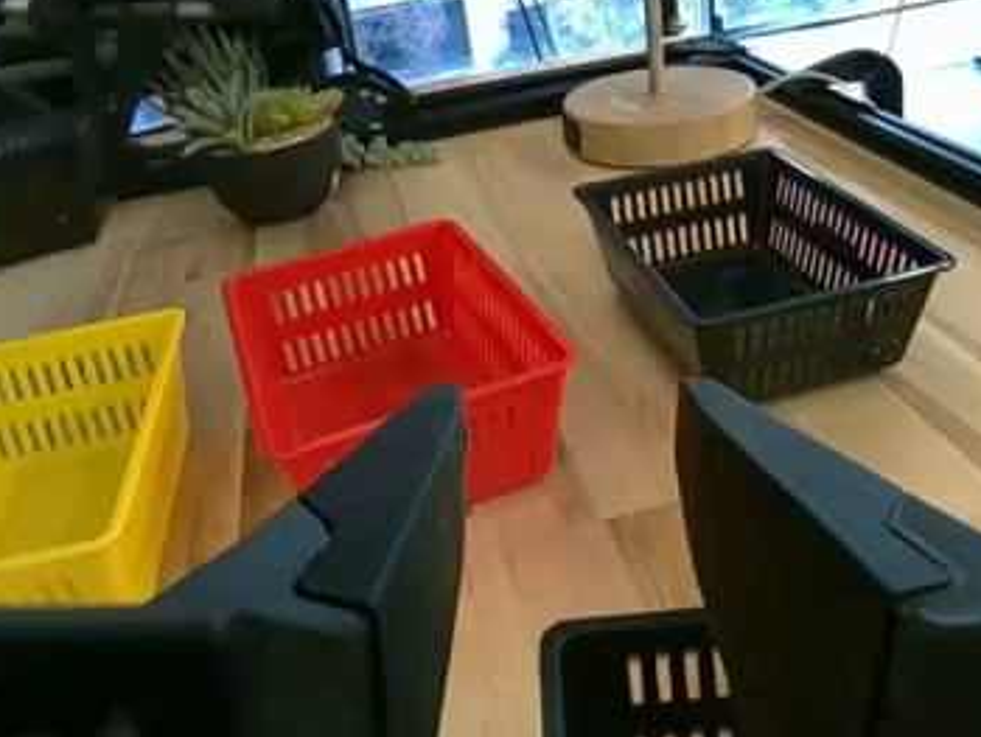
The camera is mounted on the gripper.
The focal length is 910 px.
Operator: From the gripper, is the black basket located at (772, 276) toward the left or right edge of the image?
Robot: right
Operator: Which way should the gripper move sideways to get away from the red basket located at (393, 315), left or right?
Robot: right
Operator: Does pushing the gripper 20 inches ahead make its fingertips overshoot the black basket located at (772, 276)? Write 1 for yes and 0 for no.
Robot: 1
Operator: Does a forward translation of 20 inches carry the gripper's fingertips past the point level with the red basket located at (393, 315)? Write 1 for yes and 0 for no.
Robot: 1
